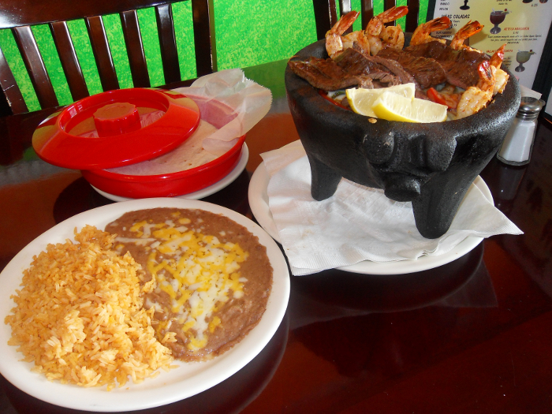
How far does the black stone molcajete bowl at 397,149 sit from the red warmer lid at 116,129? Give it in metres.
Estimated: 0.326 m.

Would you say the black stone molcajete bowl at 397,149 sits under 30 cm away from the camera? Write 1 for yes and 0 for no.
0

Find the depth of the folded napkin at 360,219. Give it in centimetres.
The camera is 66.1 cm from the folded napkin at 360,219.

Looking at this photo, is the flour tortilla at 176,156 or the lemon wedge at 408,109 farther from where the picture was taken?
Looks like the flour tortilla.

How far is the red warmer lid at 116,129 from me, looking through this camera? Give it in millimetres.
I'd estimate 702 mm.

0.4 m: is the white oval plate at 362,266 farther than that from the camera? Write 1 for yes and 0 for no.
1

